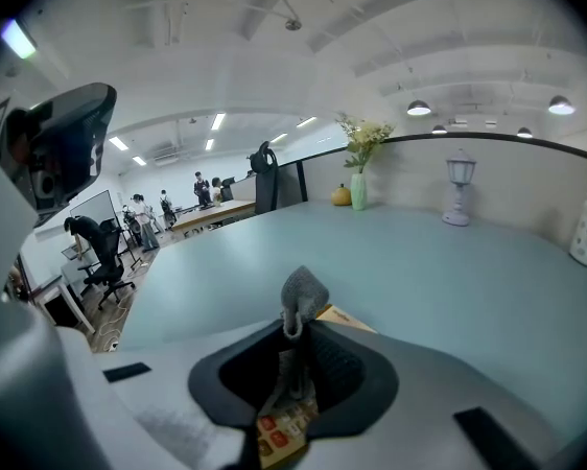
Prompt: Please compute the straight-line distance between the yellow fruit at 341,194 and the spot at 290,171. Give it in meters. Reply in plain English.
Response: The spot at 290,171 lies at a distance from the yellow fruit at 341,194 of about 0.488 m.

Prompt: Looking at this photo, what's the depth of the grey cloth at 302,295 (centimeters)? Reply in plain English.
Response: The grey cloth at 302,295 lies at roughly 10.0 cm from the camera.

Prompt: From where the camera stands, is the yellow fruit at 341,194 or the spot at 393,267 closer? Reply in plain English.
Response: Of the yellow fruit at 341,194 and the spot at 393,267, the camera is closer to the spot at 393,267.

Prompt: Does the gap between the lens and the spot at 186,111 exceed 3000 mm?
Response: No

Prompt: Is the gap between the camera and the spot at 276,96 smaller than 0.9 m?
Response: No

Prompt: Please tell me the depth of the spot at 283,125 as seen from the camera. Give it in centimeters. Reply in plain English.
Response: The camera sees the spot at 283,125 at a depth of 440.5 cm.

